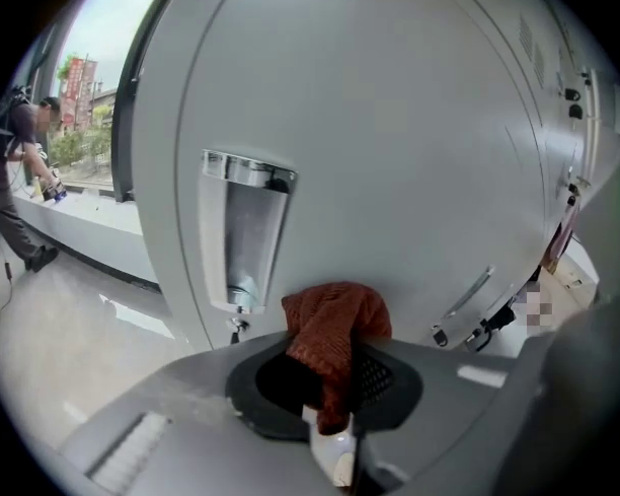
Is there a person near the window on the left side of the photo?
Yes, there is.

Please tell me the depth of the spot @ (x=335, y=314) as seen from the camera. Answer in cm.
About 8.5 centimetres.

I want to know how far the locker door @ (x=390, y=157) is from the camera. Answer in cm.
About 5.7 centimetres.

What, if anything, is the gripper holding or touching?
The gripper is holding a reddish-brown cloth.

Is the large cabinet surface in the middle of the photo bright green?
No, the cabinet surface is grey.

